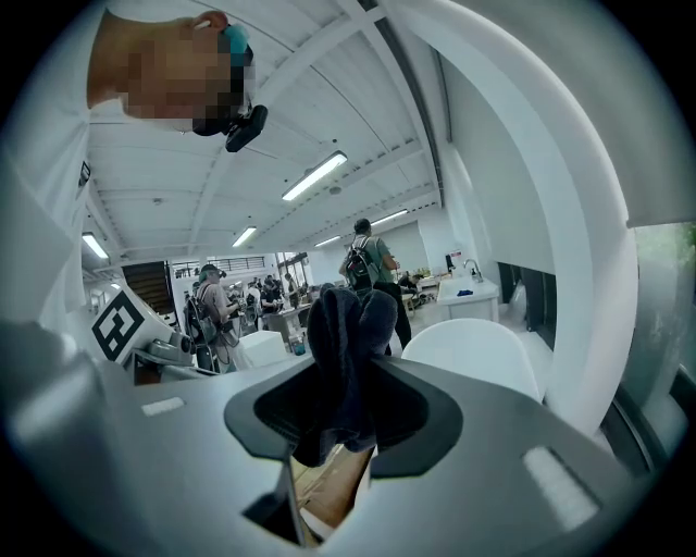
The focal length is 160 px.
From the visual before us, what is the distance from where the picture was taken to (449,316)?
1282mm

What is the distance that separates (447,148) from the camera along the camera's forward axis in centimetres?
168.6

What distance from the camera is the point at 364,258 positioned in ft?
5.485

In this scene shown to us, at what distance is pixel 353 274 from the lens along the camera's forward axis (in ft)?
5.748

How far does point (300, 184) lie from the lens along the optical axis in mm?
2159

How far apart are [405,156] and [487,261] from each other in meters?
1.975

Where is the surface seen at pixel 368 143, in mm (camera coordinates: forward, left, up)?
(2006, -291, 1930)

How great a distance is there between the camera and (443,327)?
41.57 inches

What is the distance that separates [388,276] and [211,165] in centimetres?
270.0

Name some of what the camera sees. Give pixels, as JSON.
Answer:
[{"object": "bathtub", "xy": [477, 347]}, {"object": "cloth", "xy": [343, 332]}]

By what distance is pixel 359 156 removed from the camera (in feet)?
7.459

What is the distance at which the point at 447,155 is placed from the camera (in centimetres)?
171.3

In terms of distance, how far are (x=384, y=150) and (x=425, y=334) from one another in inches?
105.67

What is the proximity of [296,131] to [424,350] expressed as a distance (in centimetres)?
256.9

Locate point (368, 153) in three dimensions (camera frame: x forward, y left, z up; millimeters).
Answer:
(2257, -317, 1934)
